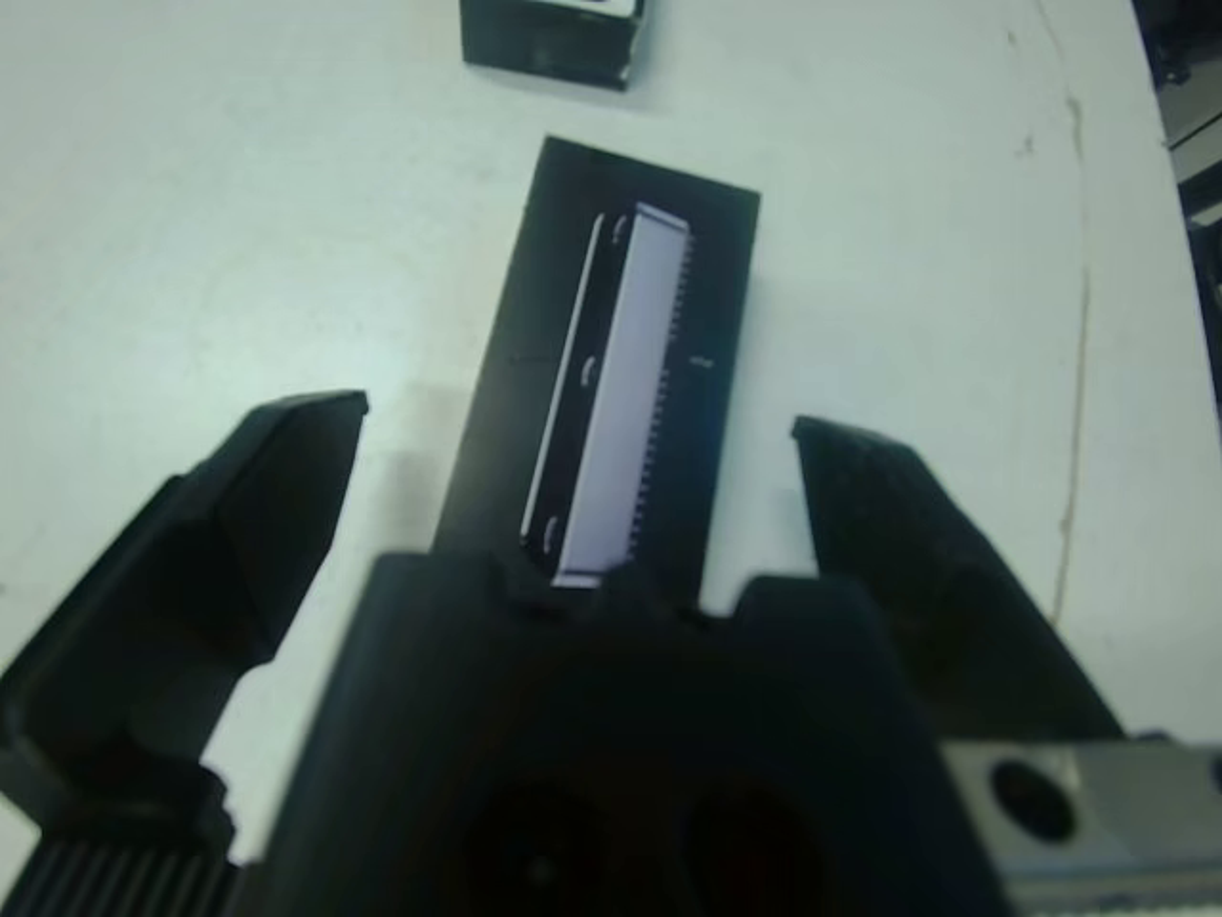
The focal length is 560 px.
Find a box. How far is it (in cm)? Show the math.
Position in the image: (596, 425)
Edges: (485, 353), (725, 419)
Size in pixels = sqrt((725 - 485)^2 + (419 - 353)^2) = 249 px
True size: about 5.3 cm
Distance from the camera = focal length * true size / size in pixels = 560 * 5.3 / 249 = 11.9 cm
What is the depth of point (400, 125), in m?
0.157
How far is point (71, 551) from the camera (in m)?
0.123
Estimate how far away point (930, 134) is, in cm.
18.1
